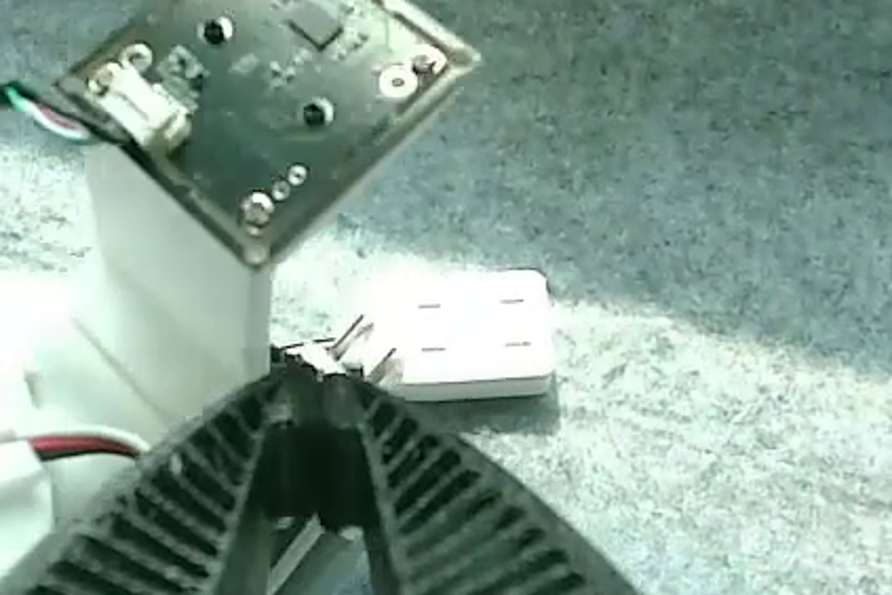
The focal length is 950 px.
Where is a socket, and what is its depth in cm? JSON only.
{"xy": [473, 336], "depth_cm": 25.0}
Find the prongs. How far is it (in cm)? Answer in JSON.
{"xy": [338, 344], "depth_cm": 25.6}
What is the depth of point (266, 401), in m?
0.116
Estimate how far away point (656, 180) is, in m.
0.289
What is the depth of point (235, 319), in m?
0.123
